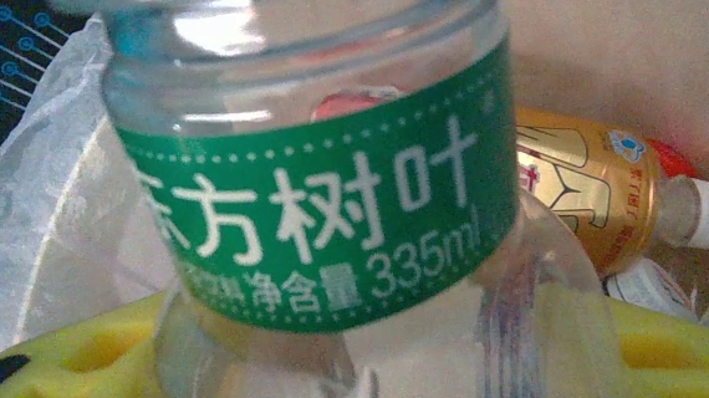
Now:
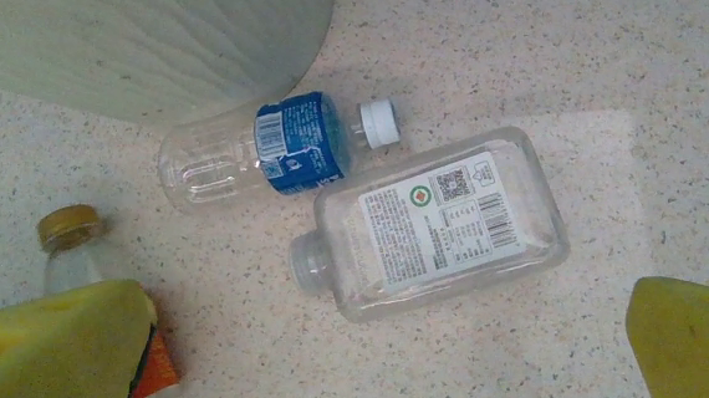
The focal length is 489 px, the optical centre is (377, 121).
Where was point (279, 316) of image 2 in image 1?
out of view
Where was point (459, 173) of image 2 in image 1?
out of view
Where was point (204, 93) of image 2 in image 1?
out of view
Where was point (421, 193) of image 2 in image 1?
out of view
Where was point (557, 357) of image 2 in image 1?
out of view
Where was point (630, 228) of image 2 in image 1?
out of view
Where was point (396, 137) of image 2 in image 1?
out of view
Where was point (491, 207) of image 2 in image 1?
out of view
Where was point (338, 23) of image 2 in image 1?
out of view
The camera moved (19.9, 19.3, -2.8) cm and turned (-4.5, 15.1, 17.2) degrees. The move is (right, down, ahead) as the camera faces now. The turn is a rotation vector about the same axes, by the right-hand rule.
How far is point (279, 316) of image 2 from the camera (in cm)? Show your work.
Same point in image 1: out of view, so can't triangulate
Estimated depth ≈ 34.0 cm
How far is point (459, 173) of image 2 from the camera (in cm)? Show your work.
Same point in image 1: out of view, so can't triangulate
Estimated depth ≈ 28.5 cm
